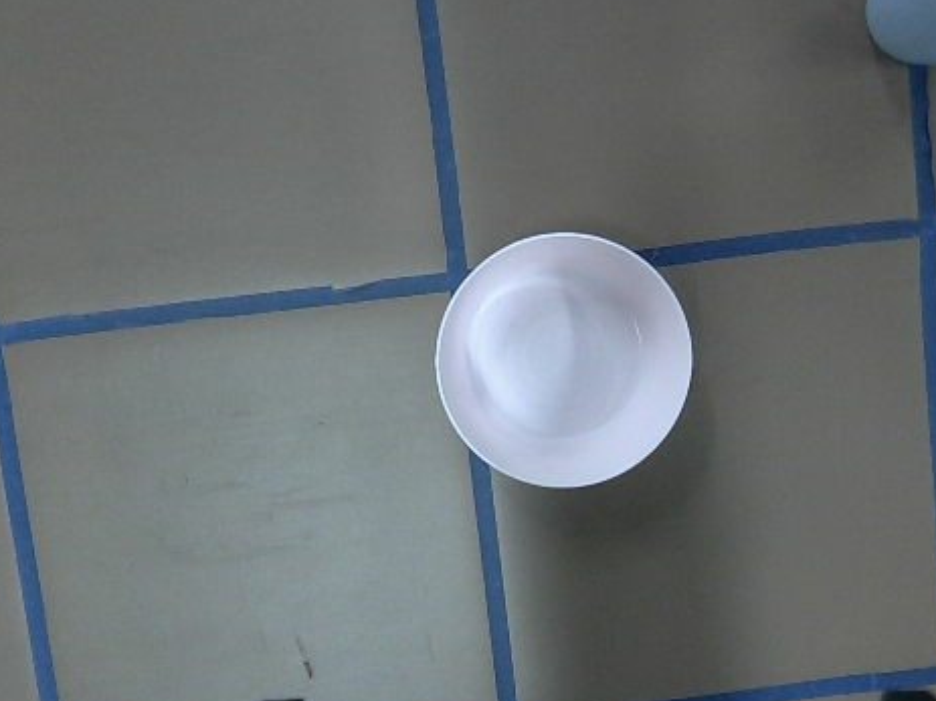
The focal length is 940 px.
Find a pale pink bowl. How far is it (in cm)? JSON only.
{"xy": [560, 362], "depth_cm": 48.0}
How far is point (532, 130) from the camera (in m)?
0.470
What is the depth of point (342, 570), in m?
0.492
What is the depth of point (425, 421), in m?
0.484
